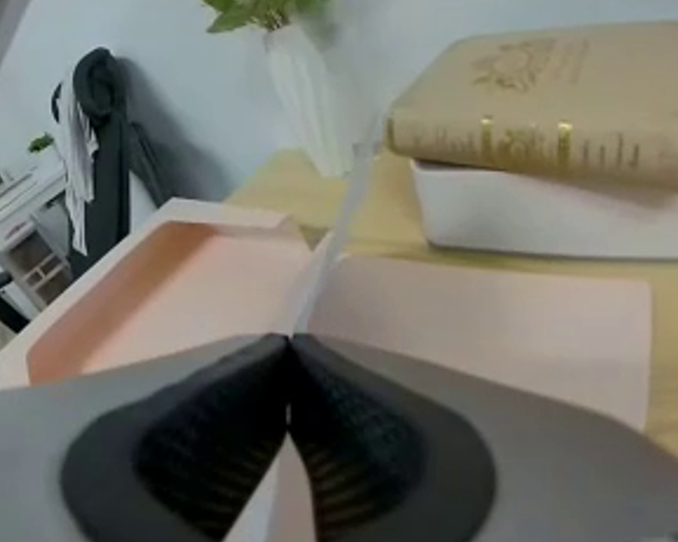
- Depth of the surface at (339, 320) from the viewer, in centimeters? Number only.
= 31.5
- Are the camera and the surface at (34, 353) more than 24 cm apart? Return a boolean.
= True
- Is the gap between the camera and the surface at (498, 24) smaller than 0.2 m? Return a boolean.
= False
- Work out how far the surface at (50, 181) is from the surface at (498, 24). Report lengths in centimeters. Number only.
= 162.4
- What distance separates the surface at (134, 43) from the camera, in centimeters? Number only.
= 57.7
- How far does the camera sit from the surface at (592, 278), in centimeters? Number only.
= 25.3
